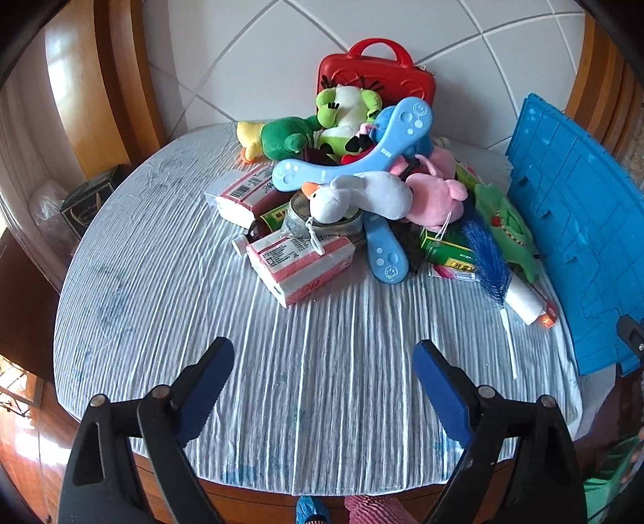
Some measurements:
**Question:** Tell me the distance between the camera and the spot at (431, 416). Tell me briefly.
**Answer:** Approximately 23.3 cm.

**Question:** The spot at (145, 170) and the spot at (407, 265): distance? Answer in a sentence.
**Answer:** The distance is about 66.1 cm.

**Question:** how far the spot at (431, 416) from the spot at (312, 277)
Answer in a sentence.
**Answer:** I'd say 22.4 cm.

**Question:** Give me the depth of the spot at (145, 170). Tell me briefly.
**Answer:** Looks like 49.4 cm.

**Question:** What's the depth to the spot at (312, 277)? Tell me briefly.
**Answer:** Somewhere near 29.4 cm.

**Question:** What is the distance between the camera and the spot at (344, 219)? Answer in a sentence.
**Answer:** It's about 29.9 cm away.

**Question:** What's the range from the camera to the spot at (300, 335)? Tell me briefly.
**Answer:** Roughly 29.1 cm from the viewpoint.

